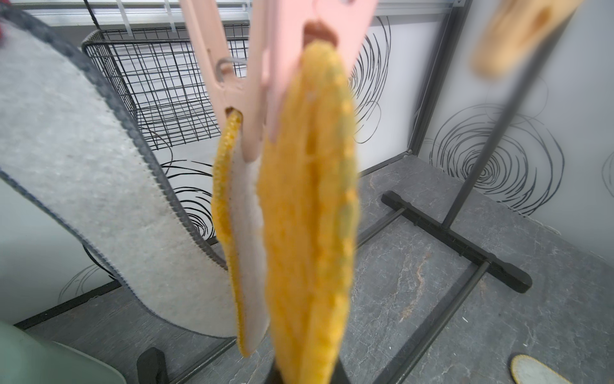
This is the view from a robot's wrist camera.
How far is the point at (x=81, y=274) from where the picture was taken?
42 centimeters

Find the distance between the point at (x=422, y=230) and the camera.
51 centimeters

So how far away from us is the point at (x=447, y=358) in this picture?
33 centimeters

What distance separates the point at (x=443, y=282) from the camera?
42 centimeters

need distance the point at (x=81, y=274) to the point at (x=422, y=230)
72 centimeters

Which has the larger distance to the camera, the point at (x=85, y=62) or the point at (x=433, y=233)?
the point at (x=433, y=233)

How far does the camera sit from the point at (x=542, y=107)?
48 centimeters

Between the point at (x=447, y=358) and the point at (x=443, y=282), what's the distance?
13 centimeters

